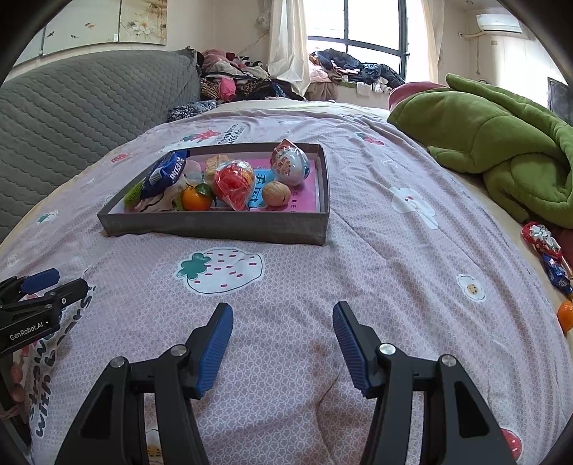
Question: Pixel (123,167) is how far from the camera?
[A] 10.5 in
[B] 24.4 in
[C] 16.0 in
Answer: C

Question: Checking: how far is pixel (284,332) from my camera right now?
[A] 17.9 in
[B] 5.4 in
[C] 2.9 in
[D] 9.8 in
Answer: B

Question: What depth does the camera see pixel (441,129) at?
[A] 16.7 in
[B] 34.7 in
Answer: A

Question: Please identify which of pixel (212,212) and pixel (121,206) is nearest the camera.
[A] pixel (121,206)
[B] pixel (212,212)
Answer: B

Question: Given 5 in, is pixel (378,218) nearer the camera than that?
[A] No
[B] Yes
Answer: A

